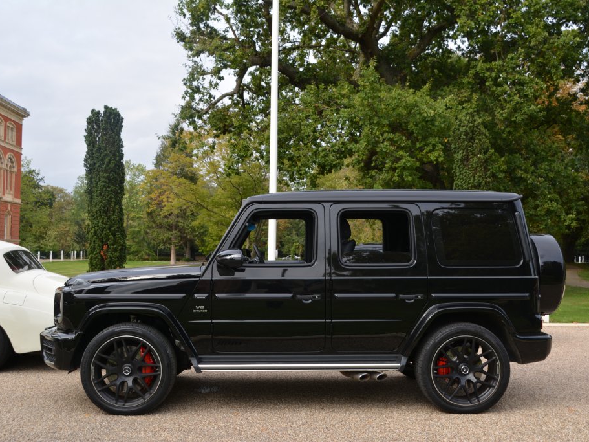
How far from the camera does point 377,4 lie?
805 inches

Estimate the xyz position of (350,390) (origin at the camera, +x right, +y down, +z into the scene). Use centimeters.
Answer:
(63, 192, 662)

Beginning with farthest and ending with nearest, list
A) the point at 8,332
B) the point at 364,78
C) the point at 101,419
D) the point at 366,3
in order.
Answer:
1. the point at 366,3
2. the point at 364,78
3. the point at 8,332
4. the point at 101,419

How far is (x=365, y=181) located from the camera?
21.6m

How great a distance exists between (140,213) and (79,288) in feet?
206

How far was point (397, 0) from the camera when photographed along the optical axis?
21541 mm

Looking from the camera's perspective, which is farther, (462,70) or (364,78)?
(462,70)

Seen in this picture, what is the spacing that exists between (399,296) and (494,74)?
15.7m

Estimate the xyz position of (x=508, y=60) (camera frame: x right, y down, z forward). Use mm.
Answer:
(6864, -5145, 18888)

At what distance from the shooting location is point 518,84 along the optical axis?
1889 centimetres

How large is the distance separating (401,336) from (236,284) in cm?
164

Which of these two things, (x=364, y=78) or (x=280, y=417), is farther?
(x=364, y=78)

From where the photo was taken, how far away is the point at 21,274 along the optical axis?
25.4ft

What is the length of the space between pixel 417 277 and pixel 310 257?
104 centimetres

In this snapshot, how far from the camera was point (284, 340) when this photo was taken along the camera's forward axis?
547 cm

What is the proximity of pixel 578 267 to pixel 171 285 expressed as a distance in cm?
4412

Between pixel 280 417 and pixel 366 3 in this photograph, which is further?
pixel 366 3

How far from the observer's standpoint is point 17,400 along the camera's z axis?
19.3ft

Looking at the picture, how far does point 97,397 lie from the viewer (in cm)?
537

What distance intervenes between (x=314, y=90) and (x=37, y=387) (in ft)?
50.0

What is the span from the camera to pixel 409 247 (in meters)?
5.72

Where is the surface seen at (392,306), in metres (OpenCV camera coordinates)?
(0.92, 0.81, 5.55)

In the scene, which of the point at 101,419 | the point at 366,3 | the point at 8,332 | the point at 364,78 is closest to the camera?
the point at 101,419
